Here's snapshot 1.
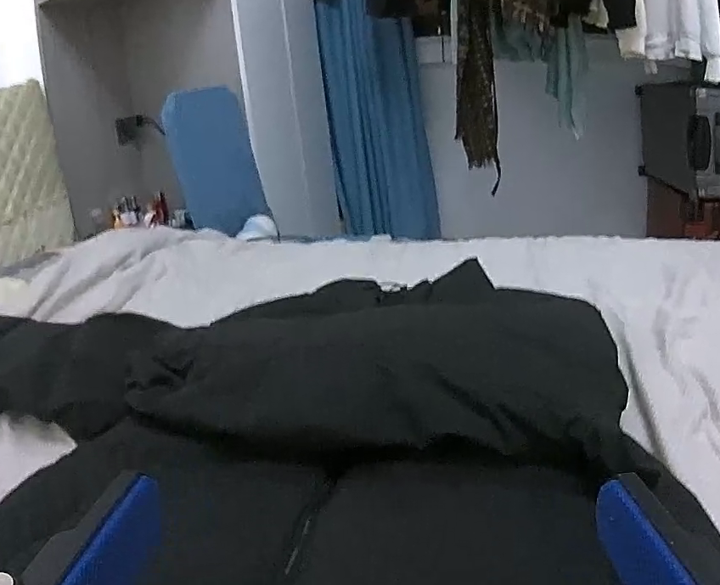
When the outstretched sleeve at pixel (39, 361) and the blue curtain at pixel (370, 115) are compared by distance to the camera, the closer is the outstretched sleeve.
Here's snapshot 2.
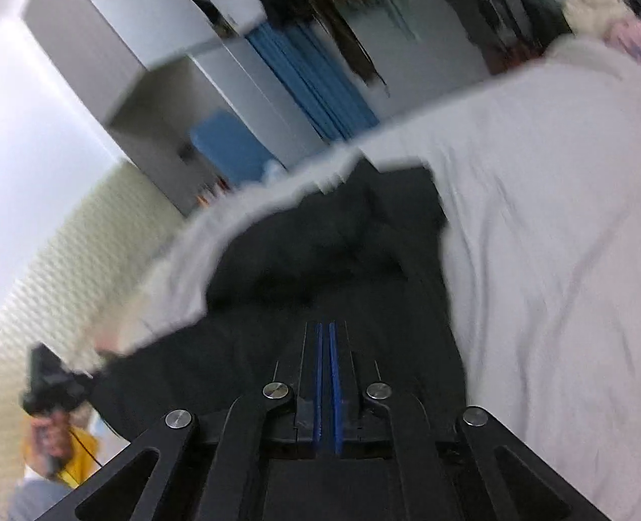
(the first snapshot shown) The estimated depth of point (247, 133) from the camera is 5.0 feet.
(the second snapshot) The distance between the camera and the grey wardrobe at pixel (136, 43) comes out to 3.2 feet.
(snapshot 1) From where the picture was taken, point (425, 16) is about 6.5 feet away.
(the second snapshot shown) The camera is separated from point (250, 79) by 5.6 feet.
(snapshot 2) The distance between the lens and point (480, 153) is 1.8 feet.
